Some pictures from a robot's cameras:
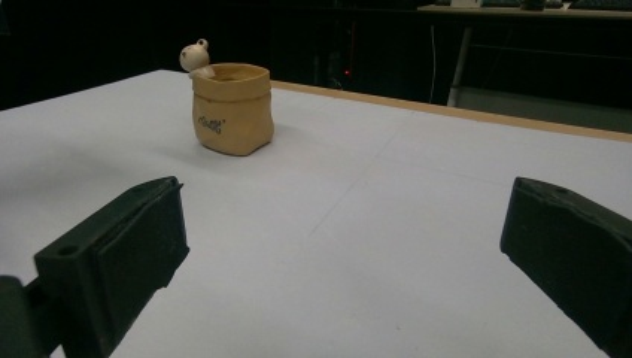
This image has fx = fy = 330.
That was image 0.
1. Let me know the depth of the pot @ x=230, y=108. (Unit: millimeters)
About 304 mm
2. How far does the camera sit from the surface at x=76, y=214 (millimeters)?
About 252 mm
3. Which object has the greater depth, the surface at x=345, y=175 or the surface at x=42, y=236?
The surface at x=345, y=175
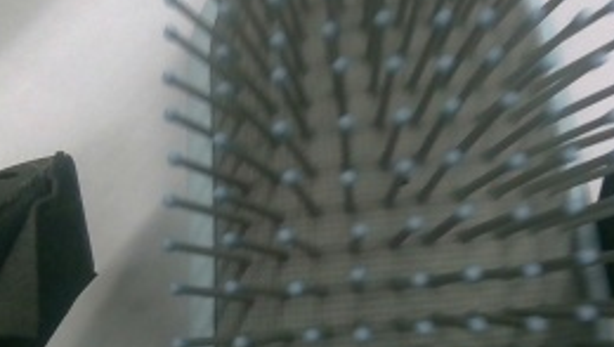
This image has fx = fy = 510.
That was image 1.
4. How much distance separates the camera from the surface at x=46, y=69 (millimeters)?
About 126 mm
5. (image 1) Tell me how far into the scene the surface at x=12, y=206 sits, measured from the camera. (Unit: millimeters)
About 67 mm
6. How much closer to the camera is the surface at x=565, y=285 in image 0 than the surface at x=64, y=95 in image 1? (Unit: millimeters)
50 mm
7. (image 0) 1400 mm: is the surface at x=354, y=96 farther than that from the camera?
No
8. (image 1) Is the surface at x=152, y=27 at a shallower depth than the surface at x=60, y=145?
No
